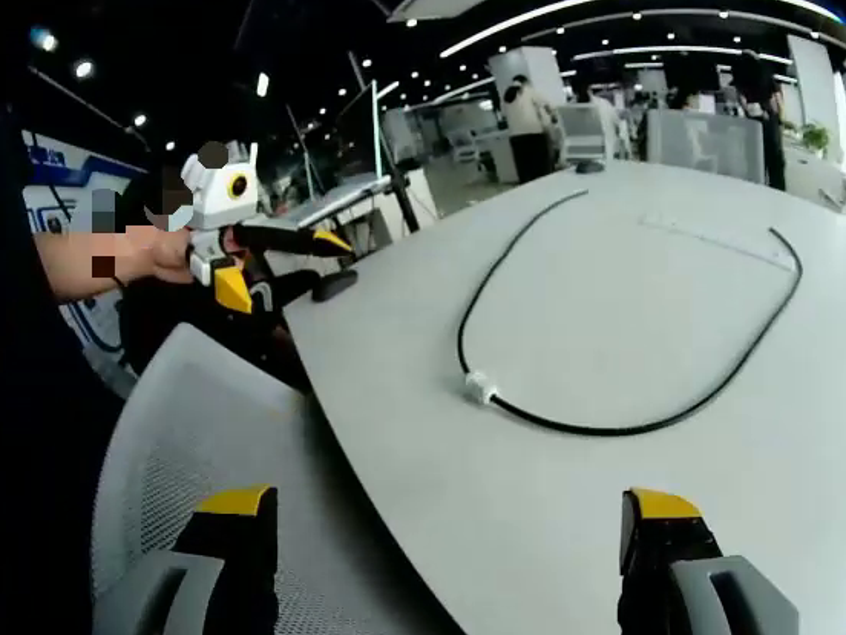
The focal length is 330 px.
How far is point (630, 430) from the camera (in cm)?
20.3
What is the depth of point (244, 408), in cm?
31.0
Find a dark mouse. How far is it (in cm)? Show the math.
Pixel: (333, 284)
Endpoints: (313, 296), (355, 270)
Size in the image = √((355 - 313)² + (296 - 270)²) = 49 px
Physical size ≈ 9.3 cm
Distance = focal length × physical size / size in the image = 330 × 9.3 / 49 = 62.6 cm
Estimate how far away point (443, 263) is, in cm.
55.3
